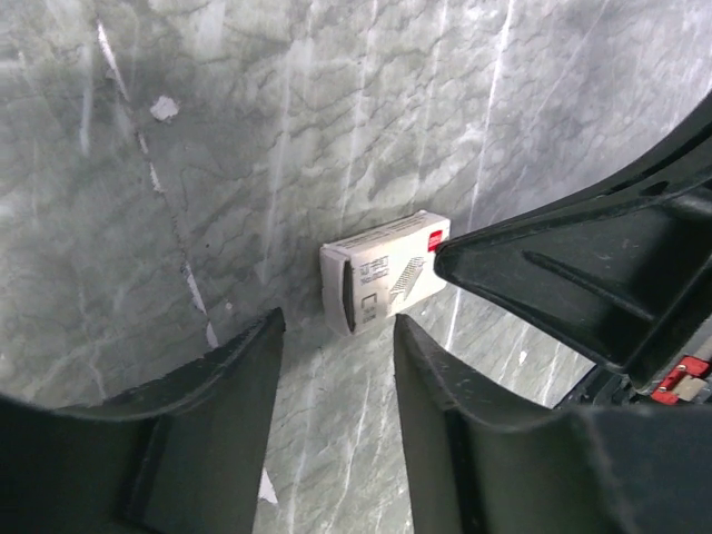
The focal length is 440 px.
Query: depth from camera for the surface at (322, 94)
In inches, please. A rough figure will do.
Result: Roughly 6 in from the viewpoint.
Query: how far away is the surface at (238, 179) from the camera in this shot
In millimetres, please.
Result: Around 133 mm.
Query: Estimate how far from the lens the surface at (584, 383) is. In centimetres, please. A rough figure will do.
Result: 35 cm, roughly.
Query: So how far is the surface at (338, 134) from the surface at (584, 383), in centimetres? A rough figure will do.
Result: It's about 31 cm.
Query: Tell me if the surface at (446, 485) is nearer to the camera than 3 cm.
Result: Nope.
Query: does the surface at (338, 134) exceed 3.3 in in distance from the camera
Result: Yep.
